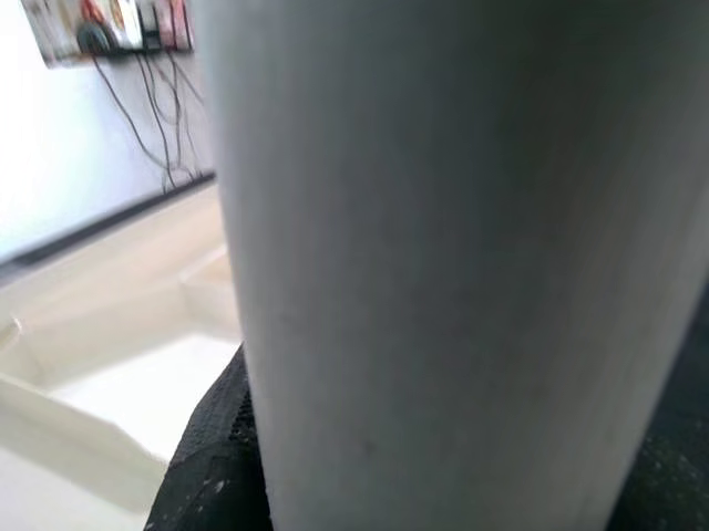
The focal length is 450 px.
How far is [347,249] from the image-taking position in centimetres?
4.5

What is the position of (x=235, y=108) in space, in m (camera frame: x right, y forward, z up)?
(-0.012, 0.044, 0.015)

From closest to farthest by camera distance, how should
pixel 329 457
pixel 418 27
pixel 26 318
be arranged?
1. pixel 418 27
2. pixel 329 457
3. pixel 26 318

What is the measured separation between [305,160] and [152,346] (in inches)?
12.04

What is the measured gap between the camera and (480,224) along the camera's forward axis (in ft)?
0.135

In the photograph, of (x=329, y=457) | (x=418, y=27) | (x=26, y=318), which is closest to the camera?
(x=418, y=27)

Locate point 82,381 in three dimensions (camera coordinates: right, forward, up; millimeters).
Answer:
(-169, 278, -74)

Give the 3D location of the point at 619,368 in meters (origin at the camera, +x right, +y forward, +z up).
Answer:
(0.030, 0.051, -0.012)

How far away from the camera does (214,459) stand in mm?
62

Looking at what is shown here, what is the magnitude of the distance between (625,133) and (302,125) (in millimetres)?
28

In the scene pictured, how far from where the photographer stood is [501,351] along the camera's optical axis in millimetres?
46

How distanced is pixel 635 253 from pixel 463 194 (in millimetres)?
19

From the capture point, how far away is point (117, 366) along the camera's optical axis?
0.951 feet

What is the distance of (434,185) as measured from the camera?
0.133ft

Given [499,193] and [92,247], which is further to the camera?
[92,247]

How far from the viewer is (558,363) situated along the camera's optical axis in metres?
0.047

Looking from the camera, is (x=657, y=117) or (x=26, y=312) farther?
(x=26, y=312)

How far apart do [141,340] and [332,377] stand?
30.4 centimetres

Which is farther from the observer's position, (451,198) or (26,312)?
(26,312)

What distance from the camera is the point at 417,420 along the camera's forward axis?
0.051 m

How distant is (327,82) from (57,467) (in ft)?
0.819

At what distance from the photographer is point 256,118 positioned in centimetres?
4.3
